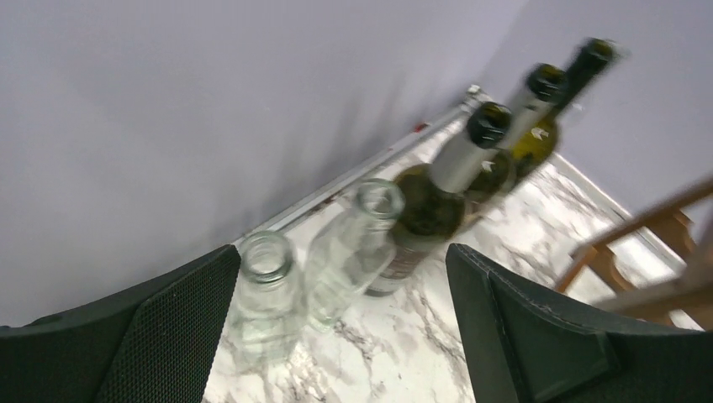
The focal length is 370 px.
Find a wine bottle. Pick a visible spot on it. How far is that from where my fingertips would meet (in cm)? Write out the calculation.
Where the fingertips would meet: pixel (341, 252), depth ≈ 14.9 cm
Wine bottle: pixel (431, 184), depth ≈ 27.8 cm
Ahead = object depth - fingertip depth = 27.8 - 14.9 = 12.9 cm
Right of the fingertips ≈ 6.2 cm
Down from the fingertips ≈ -3.5 cm
Total distance = √(ahead² + right² + down²) = √(12.9² + 6.2² + (-3.5)²) = 14.7 cm
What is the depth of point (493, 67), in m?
0.680
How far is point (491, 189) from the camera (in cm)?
33.7
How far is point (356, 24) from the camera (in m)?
0.322
